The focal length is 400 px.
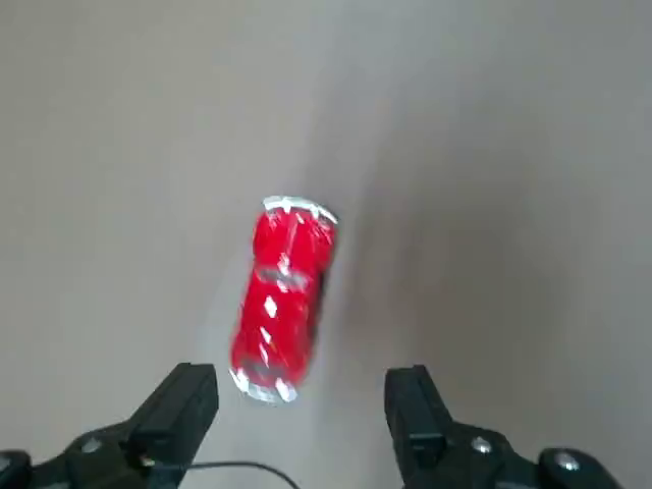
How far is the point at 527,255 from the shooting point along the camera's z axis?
0.23 m

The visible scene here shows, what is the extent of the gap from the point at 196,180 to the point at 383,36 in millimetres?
137

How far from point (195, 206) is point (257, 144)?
53 mm

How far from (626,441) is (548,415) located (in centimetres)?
4.8

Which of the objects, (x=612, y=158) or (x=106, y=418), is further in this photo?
(x=106, y=418)

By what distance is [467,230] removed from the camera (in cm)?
22.9

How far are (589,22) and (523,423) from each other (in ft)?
0.77

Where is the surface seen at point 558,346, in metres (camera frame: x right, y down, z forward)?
(0.139, 0.059, 0.236)

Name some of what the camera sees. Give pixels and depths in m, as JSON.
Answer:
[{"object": "car", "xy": [282, 296], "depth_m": 0.204}]

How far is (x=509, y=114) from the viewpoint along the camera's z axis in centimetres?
22.4

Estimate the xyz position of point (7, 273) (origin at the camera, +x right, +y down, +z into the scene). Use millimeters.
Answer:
(-200, 15, 243)

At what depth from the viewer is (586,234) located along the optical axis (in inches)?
8.92

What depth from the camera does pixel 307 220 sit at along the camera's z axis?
0.21m

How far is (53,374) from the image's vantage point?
24.8cm

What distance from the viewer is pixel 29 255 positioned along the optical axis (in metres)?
0.24

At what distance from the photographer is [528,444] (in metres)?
0.24

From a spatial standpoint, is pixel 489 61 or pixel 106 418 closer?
pixel 489 61
